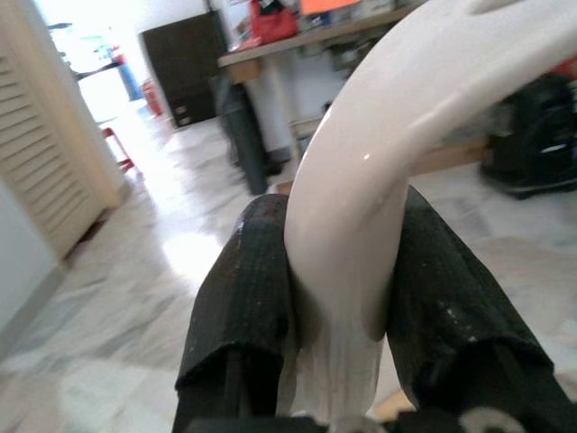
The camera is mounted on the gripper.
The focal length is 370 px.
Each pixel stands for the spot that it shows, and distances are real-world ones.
Distance of pixel (116, 413) relative to pixel (526, 59)?
Answer:
1165mm
Distance of pixel (343, 398) from the lens?
Answer:
89mm
Which of these two is further from the camera: pixel (303, 284), pixel (116, 413)?
Answer:
pixel (116, 413)
Give me the depth of pixel (499, 51).
Answer:
75mm
Find the distance between pixel (499, 51) and pixel (303, 284).
Answer:
62mm
Could you tell me how far apart pixel (380, 244) and pixel (312, 325) really are?
Answer:
23mm
What distance is pixel (312, 325) from the camera at?
Answer:
71mm
